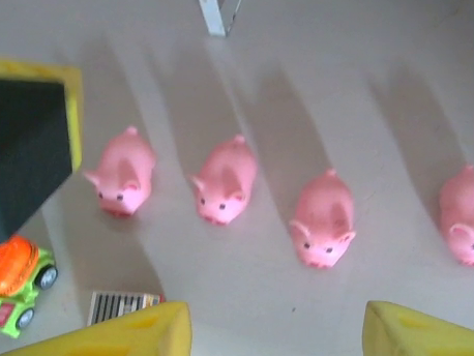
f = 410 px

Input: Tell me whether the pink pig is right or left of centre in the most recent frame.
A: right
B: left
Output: B
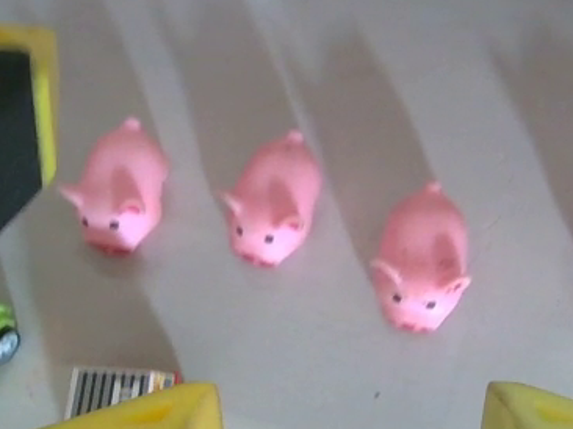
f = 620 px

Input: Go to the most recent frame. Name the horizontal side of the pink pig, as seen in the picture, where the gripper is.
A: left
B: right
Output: B
